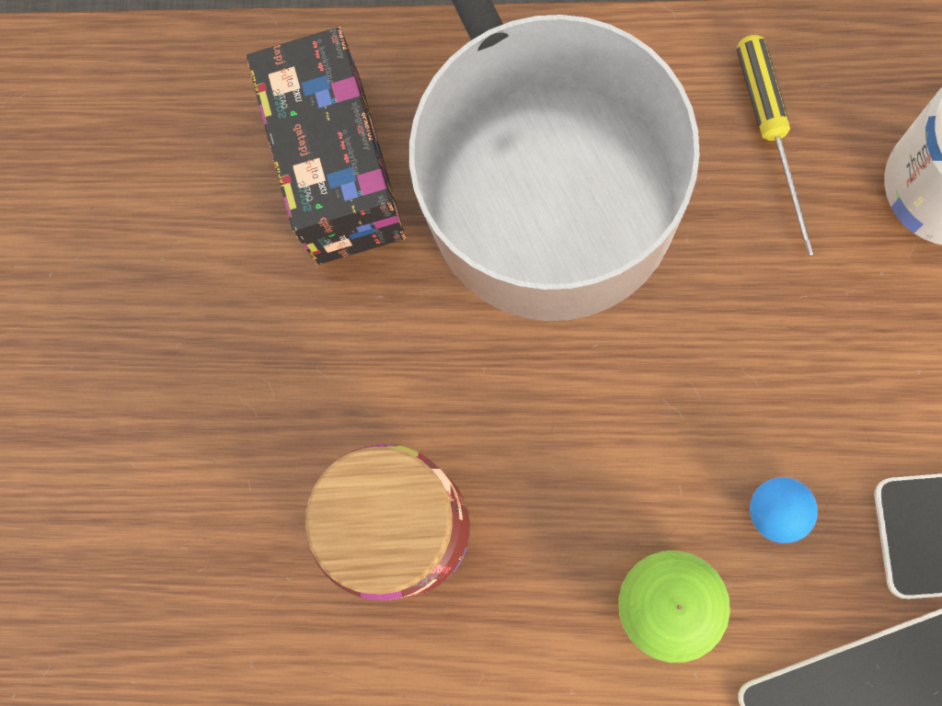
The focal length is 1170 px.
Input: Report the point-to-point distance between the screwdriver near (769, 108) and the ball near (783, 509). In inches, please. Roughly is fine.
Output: 10 in
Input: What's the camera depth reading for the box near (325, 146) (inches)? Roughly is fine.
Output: 28 in
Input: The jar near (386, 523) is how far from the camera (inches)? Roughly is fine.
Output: 25 in
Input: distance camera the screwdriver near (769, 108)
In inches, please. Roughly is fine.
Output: 30 in
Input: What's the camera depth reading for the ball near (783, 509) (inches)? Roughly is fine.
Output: 27 in
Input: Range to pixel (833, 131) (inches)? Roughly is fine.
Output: 30 in
